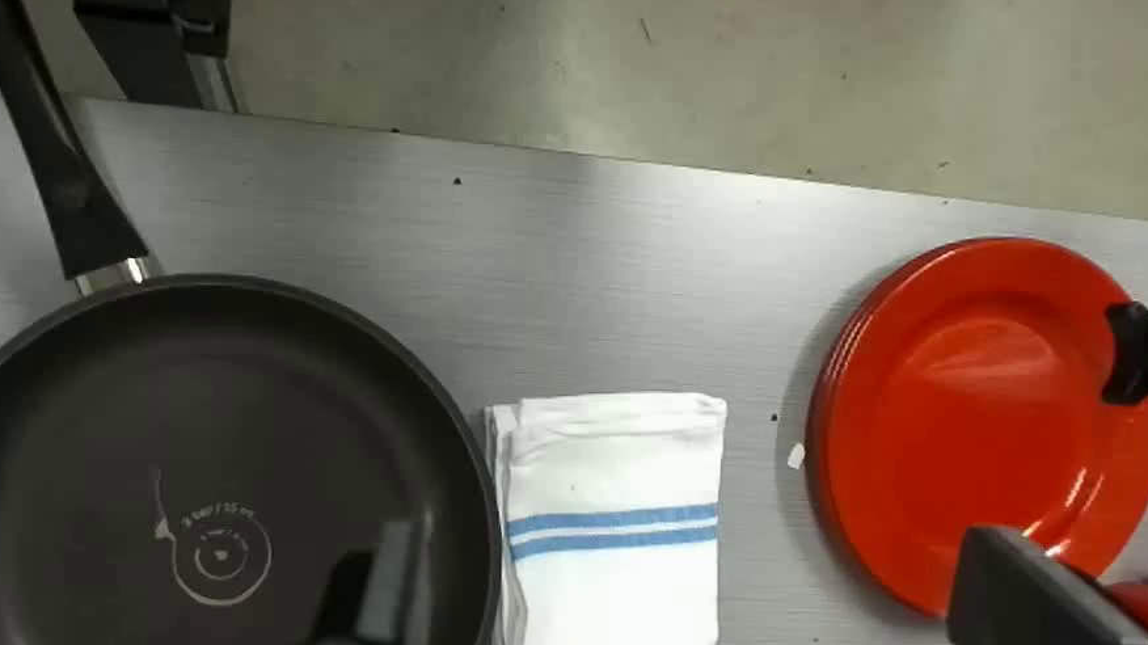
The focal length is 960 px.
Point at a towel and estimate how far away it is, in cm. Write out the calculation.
Location: (606, 459)
Edges: (505, 536), (718, 530)
Size in pixels = sqrt((718 - 505)**2 + (536 - 530)**2) = 213 px
True size ~ 13.4 cm
Distance from the camera = focal length * true size / size in pixels = 960 * 13.4 / 213 = 60.4 cm
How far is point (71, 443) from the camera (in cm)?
54.0
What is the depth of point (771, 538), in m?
0.628
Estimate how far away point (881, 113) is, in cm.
155.6
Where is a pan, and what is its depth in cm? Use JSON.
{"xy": [186, 443], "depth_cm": 55.2}
